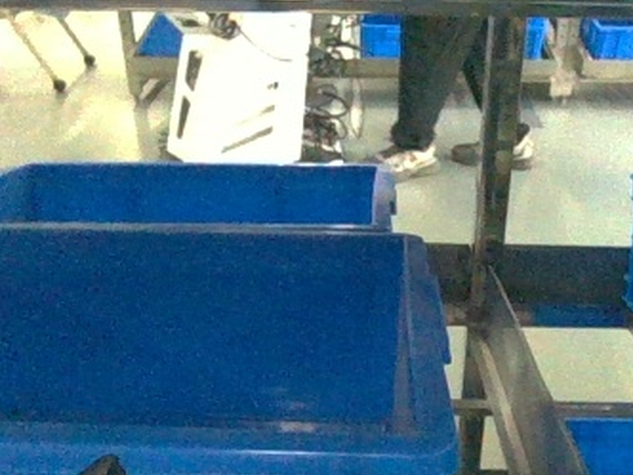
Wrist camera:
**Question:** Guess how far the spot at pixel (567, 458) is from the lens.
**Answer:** About 545 millimetres.

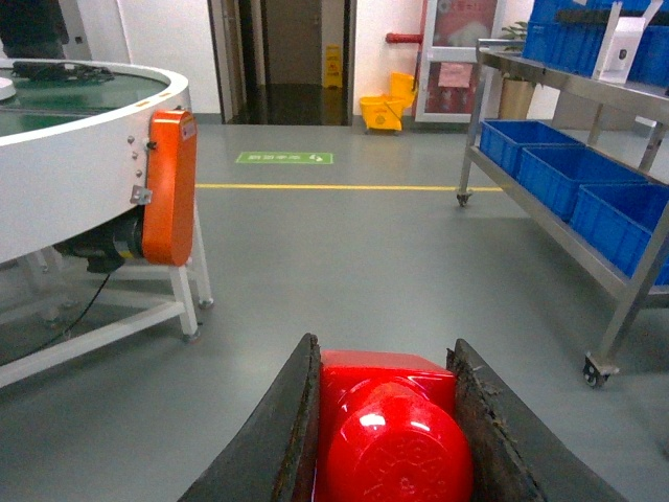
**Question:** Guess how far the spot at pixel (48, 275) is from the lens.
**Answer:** About 1567 millimetres.

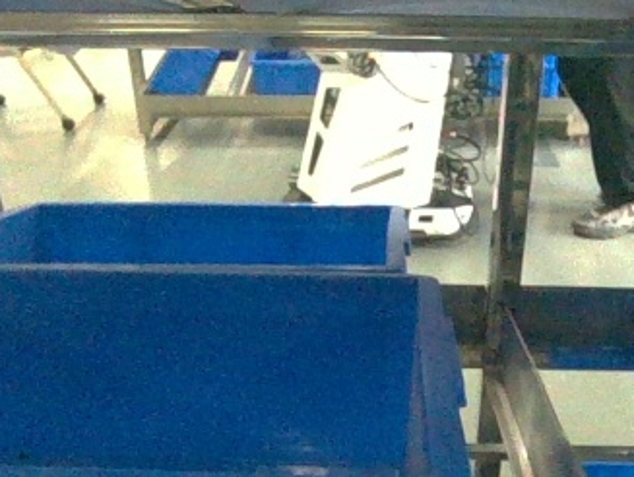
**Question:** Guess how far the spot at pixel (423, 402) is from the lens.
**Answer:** About 386 millimetres.

